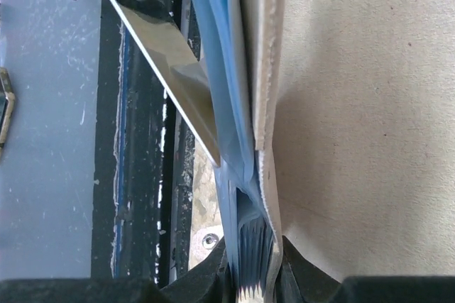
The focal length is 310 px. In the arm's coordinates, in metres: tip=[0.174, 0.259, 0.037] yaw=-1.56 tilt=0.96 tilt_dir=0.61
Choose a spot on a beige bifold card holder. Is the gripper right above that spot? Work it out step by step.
Beige bifold card holder: pixel (222, 89)
Going straight down, the gripper lands at: (292, 238)
Gap right in the picture ≈ 0.033 m (measured parallel to the ground, though from here the point appears left of the landing spot)
Gap up in the picture ≈ 0.059 m
Picture right, in the arm's axes = (cos(yaw), sin(yaw)) = (cos(-1.56), sin(-1.56)) = (0.011, -1.000)
Picture up, in the arm's axes = (-sin(yaw), cos(yaw)) = (1.000, 0.011)
Move = gap right * picture right + gap up * picture up = 0.033 * (0.011, -1.000) + 0.059 * (1.000, 0.011) = (0.059, -0.032) m
New position = tip + move = (0.174, 0.259) + (0.059, -0.032) = (0.233, 0.227) m
Length of the move = sqrt(0.059^2 + (-0.032)^2) = 0.067 m
Lined up (within 0.02 m)? 0.067 >= 0.02, so no
